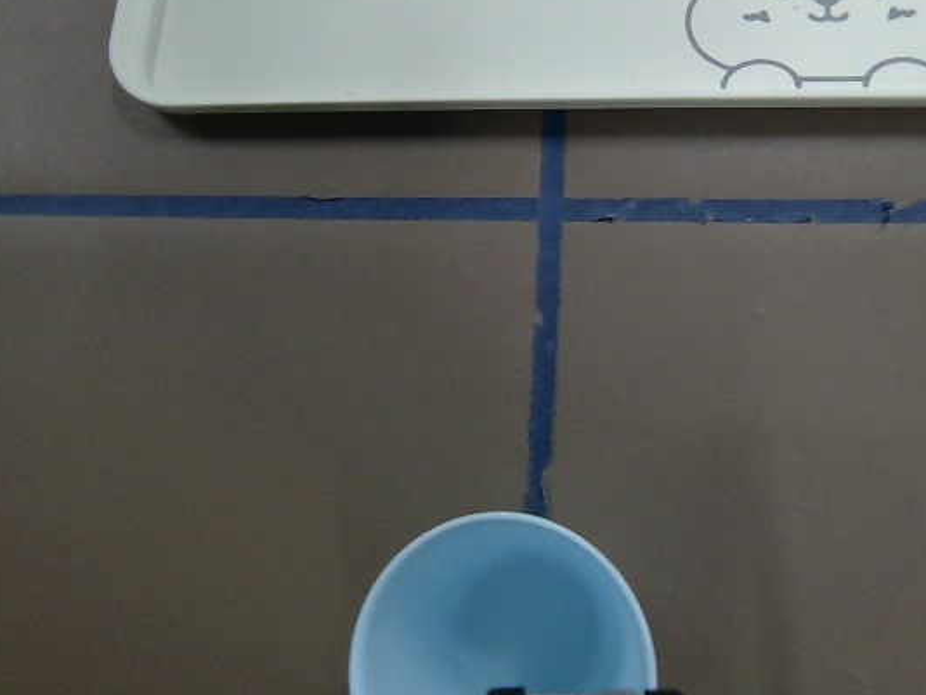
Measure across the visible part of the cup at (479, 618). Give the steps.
Actual size ≈ 7.4 cm
Opposite edges: (353, 643), (629, 589)
Apparent size = √((629 − 353)² + (643 − 589)²) = 281 px
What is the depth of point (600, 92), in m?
0.326
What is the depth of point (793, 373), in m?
0.291
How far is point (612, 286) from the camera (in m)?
0.307
